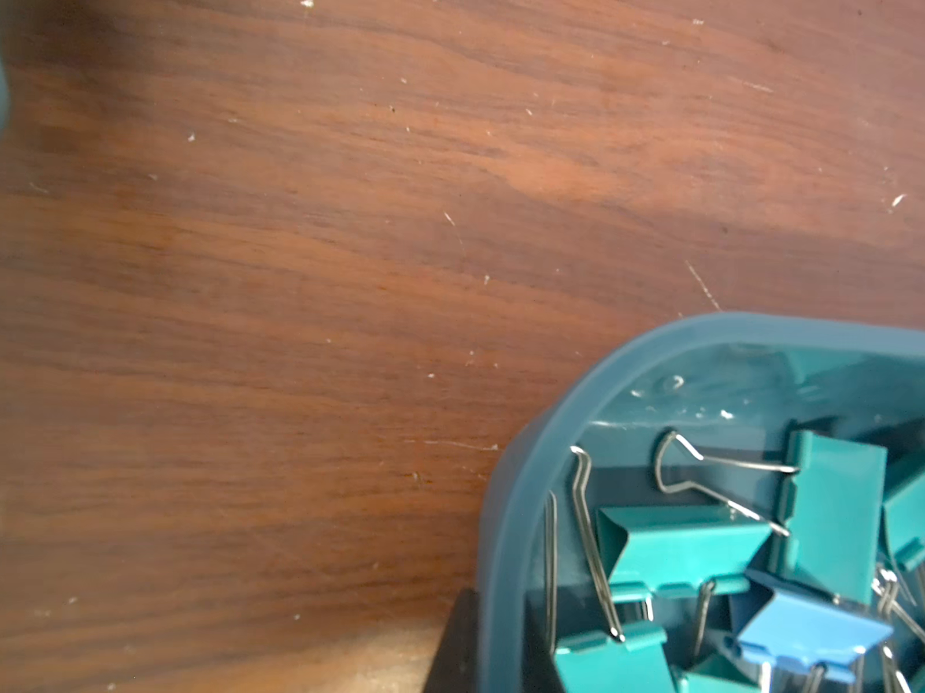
If the robot picked up the light blue clip at pixel column 794, row 631, would it need to carry it left or right to reach the teal binder clip at pixel column 600, row 660?
[a] left [b] right

a

To narrow the gap to the light blue clip at pixel column 794, row 631, which vertical direction should the gripper move in the picture?
[a] down [b] up

a

